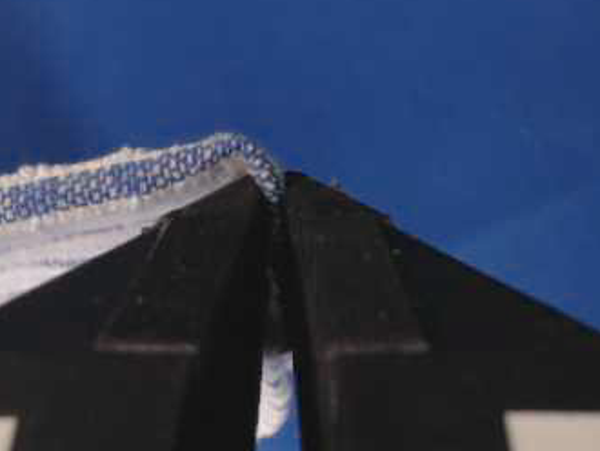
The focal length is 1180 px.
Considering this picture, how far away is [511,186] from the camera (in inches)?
12.53

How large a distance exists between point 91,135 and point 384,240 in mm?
207

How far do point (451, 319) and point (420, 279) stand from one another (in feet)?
0.035

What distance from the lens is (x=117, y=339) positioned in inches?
3.65

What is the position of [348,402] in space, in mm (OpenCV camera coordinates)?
(3, 12, 82)

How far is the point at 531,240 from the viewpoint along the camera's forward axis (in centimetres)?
31.5

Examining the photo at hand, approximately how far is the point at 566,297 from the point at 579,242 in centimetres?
1.5

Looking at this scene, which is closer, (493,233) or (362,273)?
(362,273)

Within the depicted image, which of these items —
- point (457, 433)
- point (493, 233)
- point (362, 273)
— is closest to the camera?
point (457, 433)

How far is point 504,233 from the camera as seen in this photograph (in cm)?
31.5

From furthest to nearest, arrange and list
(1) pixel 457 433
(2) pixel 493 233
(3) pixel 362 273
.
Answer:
1. (2) pixel 493 233
2. (3) pixel 362 273
3. (1) pixel 457 433

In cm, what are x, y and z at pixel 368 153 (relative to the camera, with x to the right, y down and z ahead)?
(1.8, -1.9, 31.8)

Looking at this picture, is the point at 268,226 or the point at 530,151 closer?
the point at 268,226

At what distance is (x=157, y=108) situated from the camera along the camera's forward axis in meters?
0.317

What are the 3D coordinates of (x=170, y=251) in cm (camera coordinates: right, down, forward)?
(-1.3, 0.3, 11.6)

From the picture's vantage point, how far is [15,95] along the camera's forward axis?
1.037 ft

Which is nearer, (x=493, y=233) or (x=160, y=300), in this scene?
(x=160, y=300)

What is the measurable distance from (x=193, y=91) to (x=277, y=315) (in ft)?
0.589

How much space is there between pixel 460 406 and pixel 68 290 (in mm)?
39

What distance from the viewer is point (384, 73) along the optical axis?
32.3 cm

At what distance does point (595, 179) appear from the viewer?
1.049 feet

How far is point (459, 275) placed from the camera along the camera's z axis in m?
0.107

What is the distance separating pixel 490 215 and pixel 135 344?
0.233m
